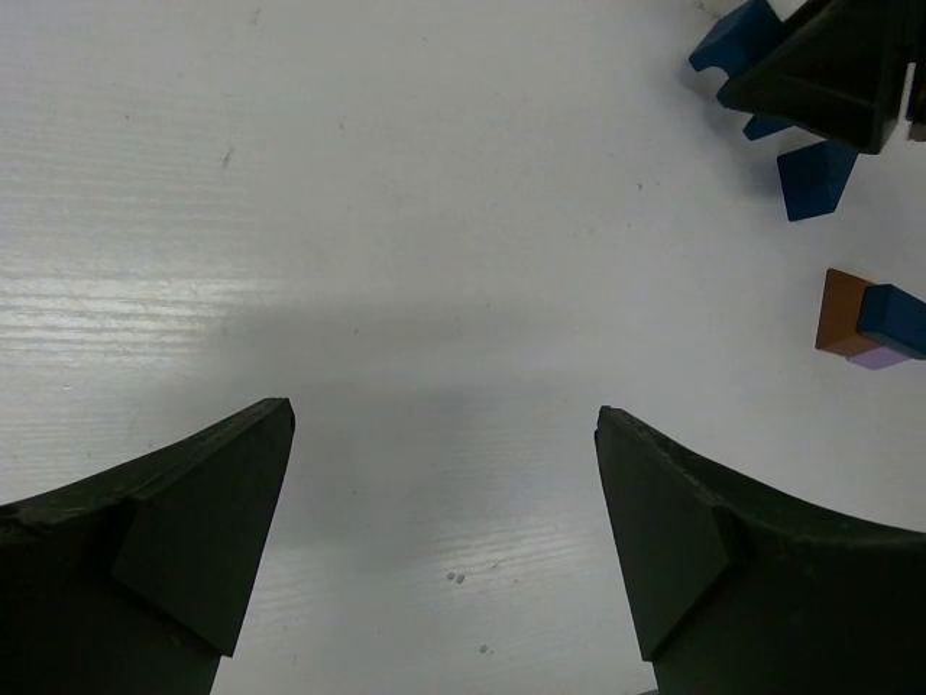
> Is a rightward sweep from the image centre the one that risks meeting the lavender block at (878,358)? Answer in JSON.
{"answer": "yes"}
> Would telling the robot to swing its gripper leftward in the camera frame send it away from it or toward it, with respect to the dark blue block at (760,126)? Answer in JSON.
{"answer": "away from it"}
